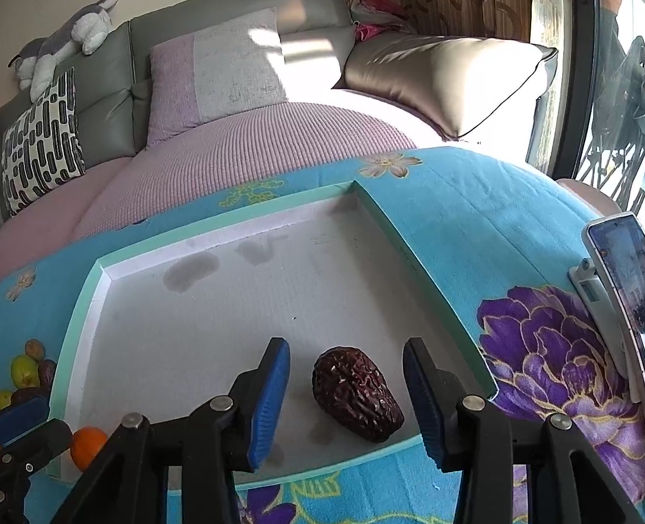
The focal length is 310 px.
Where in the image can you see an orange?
(88, 446)

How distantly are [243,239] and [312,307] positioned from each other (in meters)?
0.117

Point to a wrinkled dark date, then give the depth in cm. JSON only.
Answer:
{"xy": [356, 393], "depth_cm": 13.8}

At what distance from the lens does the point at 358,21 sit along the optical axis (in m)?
0.825

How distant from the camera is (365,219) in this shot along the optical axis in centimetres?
27.7

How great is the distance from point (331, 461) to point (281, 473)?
29 mm

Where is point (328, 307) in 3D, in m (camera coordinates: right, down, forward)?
(0.004, 0.033, 0.216)

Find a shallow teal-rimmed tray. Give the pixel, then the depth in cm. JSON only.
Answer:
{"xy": [385, 219], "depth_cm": 23.9}

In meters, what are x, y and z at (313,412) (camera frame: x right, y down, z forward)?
(-0.006, 0.087, 0.161)

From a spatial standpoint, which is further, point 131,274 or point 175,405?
point 131,274

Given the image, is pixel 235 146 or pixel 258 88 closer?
pixel 235 146

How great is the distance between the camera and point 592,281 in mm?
179

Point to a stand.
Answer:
(606, 317)

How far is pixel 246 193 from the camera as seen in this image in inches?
14.34

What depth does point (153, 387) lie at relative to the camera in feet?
0.603

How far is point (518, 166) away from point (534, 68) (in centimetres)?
25.3

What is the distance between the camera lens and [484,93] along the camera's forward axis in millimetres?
411

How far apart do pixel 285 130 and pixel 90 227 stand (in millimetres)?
390

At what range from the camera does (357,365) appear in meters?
0.146

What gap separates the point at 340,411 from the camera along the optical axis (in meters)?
0.139

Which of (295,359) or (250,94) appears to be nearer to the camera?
(295,359)
